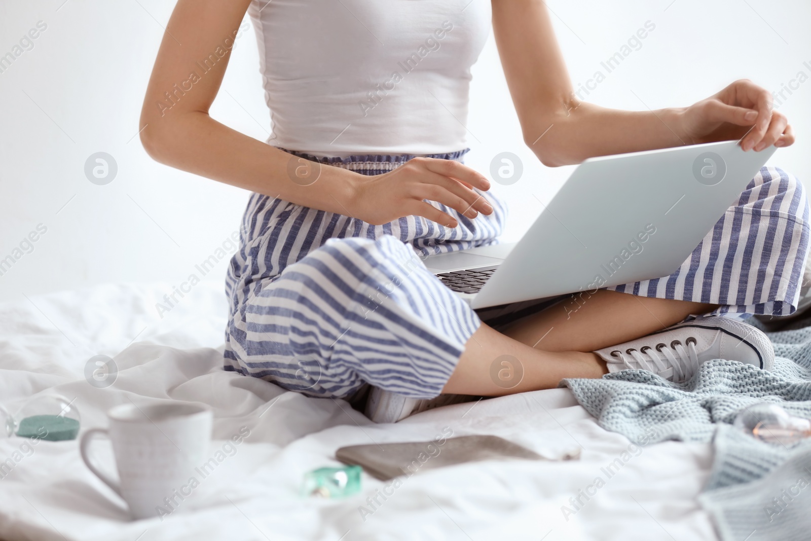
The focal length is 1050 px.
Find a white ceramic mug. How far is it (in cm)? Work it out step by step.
Pixel: (152, 451)
Endpoints: (112, 488), (205, 405)
Apparent span = √((205 - 112)² + (488 - 405)²) = 125 px
Physical span ≈ 9.4 cm
Depth = focal length · physical span / apparent span = 1050 · 9.4 / 125 = 79.0 cm
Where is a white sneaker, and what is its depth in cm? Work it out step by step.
Pixel: (692, 348)
Endpoints: (601, 358), (770, 341)
Apparent span = √((770 - 601)² + (358 - 341)²) = 170 px
Physical span ≈ 18.0 cm
Depth = focal length · physical span / apparent span = 1050 · 18.0 / 170 = 111.2 cm
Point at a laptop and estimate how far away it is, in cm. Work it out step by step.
Pixel: (608, 226)
Endpoints: (452, 289), (774, 151)
Apparent span = √((774 - 452)² + (289 - 151)²) = 350 px
Physical span ≈ 32.8 cm
Depth = focal length · physical span / apparent span = 1050 · 32.8 / 350 = 98.4 cm
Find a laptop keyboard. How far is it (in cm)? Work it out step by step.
Pixel: (467, 279)
Endpoints: (442, 282), (497, 267)
Apparent span = √((497 - 442)² + (282 - 267)²) = 57 px
Physical span ≈ 6.0 cm
Depth = focal length · physical span / apparent span = 1050 · 6.0 / 57 = 110.5 cm
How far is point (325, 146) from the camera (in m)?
1.167
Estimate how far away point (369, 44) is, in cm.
114.8
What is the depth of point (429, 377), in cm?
94.1
